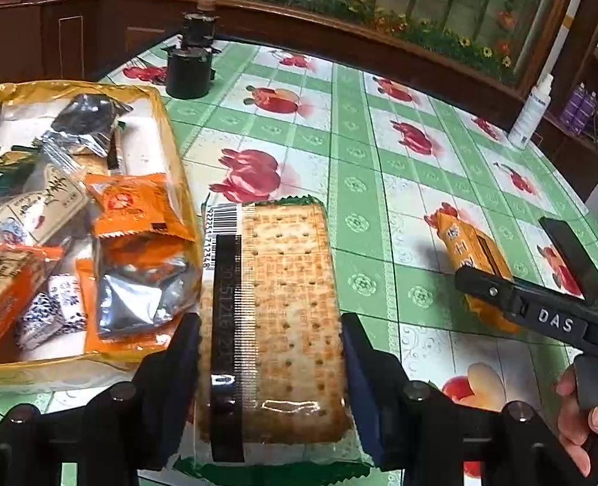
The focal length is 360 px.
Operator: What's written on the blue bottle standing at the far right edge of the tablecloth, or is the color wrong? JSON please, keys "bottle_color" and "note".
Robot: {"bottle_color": "white", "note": "The bottle standing there is white, not blue, and its writing is too small to read."}
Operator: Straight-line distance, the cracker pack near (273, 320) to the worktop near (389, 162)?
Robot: Approx. 35.1 centimetres
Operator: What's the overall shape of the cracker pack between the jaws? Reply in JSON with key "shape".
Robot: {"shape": "rectangular"}
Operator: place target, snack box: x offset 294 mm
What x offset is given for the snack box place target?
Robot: The snack box place target has an x offset of 294 mm.
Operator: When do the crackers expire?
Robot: Can't tell from the photo.
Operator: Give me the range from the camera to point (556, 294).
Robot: Approx. 16.7 centimetres
